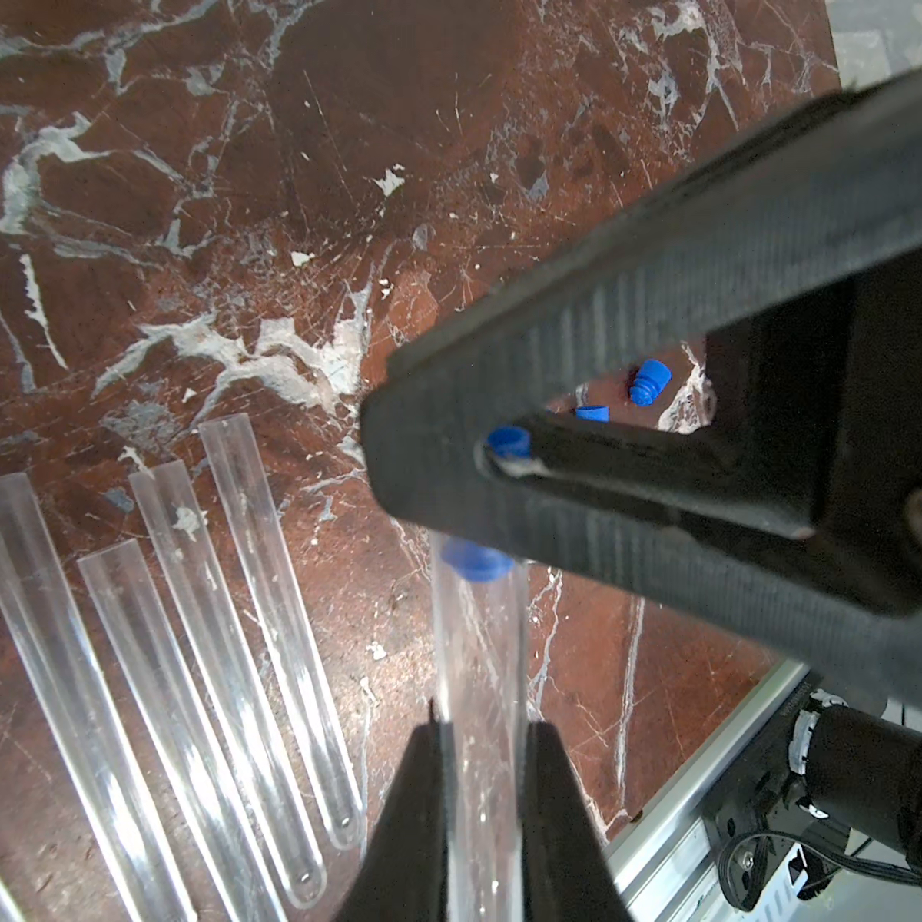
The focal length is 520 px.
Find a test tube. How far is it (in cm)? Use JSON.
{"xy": [237, 465], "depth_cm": 17.8}
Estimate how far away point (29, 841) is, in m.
0.15
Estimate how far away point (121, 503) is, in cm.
16.2
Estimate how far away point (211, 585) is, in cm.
17.3
